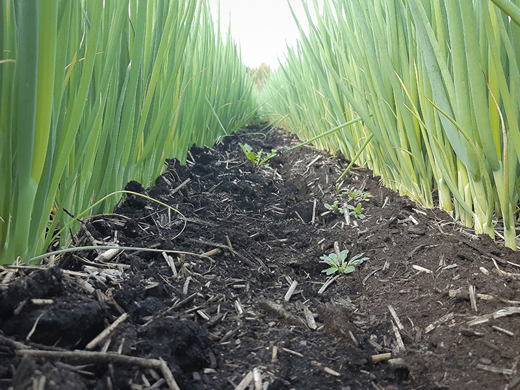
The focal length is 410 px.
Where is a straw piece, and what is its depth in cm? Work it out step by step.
Location: (106, 332)
Opposite edges: (86, 350), (127, 314)
Size in the image = sqrt((127 - 86)**2 + (350 - 314)**2) = 55 px
Real size ~ 3.9 cm
Distance from the camera = focal length * real size / size in the image = 410 * 3.9 / 55 = 29.1 cm
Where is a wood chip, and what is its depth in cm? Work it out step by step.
Location: (281, 313)
Opposite edges: (259, 301), (306, 327)
Size in the image = sqrt((306 - 259)**2 + (327 - 301)**2) = 54 px
Real size ~ 5.1 cm
Distance from the camera = focal length * real size / size in the image = 410 * 5.1 / 54 = 38.7 cm
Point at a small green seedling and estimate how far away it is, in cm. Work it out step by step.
Location: (342, 262)
Opposite edges: (320, 262), (368, 259)
Size in the image = sqrt((368 - 320)**2 + (262 - 259)**2) = 48 px
Real size ~ 5.8 cm
Distance from the camera = focal length * real size / size in the image = 410 * 5.8 / 48 = 49.5 cm
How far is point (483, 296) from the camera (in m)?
0.366
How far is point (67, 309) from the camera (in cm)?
29.8
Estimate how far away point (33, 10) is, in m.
0.300
